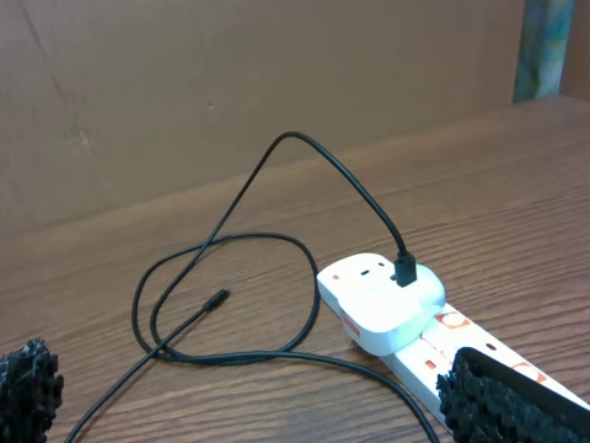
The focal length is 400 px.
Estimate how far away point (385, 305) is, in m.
0.264
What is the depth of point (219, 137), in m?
0.606
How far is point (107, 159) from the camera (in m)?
0.599
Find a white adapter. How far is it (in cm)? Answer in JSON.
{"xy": [407, 327], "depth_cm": 25.5}
